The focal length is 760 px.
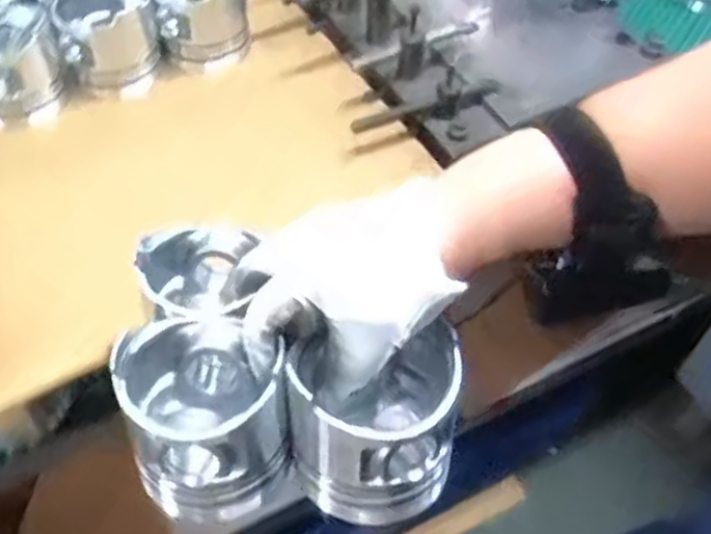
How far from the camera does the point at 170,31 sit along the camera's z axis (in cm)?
73.9

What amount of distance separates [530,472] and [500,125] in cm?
108.2

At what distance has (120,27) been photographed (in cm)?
70.9

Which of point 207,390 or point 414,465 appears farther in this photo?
point 207,390

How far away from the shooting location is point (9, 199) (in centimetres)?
75.0

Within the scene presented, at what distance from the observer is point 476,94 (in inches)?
28.14

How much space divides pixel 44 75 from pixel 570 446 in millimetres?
1298

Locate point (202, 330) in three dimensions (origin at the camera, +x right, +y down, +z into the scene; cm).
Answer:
(-9.0, 3.7, 44.1)

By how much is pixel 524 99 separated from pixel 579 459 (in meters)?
1.09

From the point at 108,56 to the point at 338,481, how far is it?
50.1 cm

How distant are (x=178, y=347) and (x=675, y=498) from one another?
1.39 m

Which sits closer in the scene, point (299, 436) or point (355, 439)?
point (355, 439)

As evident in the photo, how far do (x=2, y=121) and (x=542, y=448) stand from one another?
1269 millimetres

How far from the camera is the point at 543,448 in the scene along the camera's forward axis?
1612 millimetres

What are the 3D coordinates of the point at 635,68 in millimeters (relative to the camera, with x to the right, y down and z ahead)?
(280, -200, 789)

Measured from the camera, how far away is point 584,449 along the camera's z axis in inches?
63.71

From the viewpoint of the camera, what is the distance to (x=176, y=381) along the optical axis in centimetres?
45.1

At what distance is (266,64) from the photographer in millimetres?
798

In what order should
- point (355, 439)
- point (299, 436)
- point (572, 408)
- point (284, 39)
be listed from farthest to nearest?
point (572, 408)
point (284, 39)
point (299, 436)
point (355, 439)

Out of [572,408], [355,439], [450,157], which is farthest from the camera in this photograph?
[572,408]

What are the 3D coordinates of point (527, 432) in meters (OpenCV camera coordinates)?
(0.354, 0.342, 1.616)

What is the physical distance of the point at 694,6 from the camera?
1138 mm

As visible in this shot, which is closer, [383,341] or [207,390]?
[383,341]
